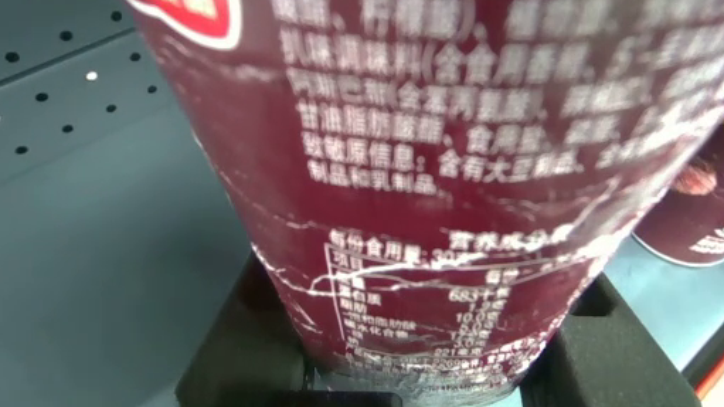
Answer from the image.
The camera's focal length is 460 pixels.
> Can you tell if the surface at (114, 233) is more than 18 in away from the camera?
No.
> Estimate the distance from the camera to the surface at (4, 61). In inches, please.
7.2 in.
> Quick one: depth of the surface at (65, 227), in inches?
8.6 in.
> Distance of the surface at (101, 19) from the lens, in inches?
7.7 in.
